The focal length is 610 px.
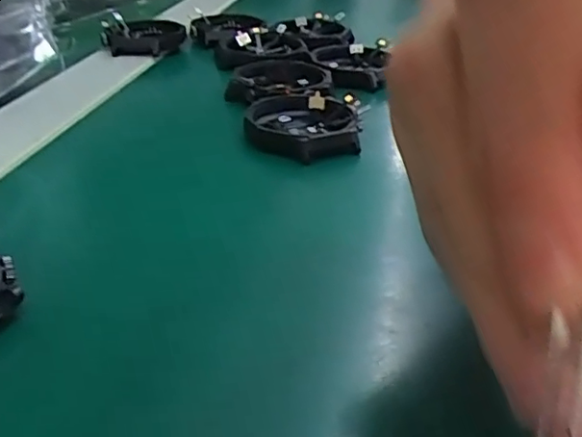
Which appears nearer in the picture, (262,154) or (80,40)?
(262,154)

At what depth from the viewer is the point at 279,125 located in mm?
284

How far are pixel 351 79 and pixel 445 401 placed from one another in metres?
0.189

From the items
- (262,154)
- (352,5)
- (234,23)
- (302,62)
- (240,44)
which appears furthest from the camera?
(352,5)

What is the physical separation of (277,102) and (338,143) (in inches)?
1.91

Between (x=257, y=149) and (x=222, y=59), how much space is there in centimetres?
11.8

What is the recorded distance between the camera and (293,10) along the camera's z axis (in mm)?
677

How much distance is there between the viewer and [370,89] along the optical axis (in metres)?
0.331

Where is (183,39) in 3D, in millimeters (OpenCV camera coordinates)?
(-69, -114, 391)

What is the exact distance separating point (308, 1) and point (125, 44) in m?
0.377

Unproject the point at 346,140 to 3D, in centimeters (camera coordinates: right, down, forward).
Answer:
(2.3, -3.3, 25.7)

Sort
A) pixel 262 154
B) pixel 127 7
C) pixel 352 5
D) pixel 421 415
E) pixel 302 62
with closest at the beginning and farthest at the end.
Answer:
1. pixel 421 415
2. pixel 262 154
3. pixel 302 62
4. pixel 127 7
5. pixel 352 5

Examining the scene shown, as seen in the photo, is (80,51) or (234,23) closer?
(234,23)

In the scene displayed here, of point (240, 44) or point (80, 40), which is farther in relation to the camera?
point (80, 40)

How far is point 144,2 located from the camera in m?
0.563

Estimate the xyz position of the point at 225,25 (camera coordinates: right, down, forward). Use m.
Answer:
(-0.046, -0.137, 0.434)

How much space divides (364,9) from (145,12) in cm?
28.2

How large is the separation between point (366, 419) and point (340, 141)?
0.363ft

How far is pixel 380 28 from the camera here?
770mm

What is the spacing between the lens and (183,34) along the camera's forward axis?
390 millimetres

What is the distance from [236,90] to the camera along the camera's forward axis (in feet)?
1.003

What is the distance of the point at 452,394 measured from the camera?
0.655ft

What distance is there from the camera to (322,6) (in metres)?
0.706
